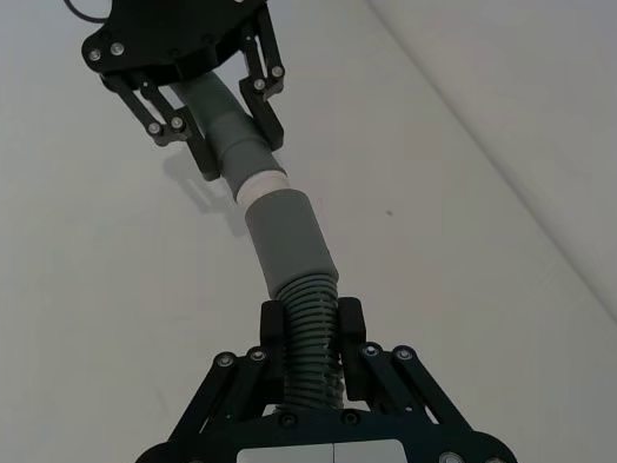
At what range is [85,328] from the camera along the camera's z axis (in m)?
0.250

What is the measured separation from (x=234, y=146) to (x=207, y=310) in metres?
0.127

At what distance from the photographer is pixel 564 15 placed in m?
0.413

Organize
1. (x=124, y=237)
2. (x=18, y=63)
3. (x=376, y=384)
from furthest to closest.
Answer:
(x=18, y=63)
(x=124, y=237)
(x=376, y=384)

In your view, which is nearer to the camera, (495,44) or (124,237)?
(124,237)

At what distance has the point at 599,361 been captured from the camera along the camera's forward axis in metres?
0.367

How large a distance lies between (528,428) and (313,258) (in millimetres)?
231

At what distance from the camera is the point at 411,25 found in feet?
1.887

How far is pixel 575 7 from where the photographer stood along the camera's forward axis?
403mm

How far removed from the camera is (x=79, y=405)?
0.227 metres

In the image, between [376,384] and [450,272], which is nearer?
[376,384]

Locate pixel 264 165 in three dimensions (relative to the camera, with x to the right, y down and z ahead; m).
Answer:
(-0.018, -0.026, 0.183)

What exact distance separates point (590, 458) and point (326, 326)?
0.847 ft

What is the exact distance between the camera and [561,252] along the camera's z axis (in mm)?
434

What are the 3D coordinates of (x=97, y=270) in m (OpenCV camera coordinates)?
(-0.126, 0.023, 0.271)

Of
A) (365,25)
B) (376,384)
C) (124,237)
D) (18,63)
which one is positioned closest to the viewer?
(376,384)

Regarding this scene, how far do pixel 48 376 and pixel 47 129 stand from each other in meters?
0.178

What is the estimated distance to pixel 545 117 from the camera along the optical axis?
45.3 centimetres

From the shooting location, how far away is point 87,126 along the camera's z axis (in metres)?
0.329

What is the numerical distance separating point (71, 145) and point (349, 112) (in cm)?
25.7

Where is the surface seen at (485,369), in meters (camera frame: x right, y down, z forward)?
(0.122, 0.095, 0.324)

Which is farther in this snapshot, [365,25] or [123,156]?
[365,25]

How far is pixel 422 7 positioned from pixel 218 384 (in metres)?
0.549
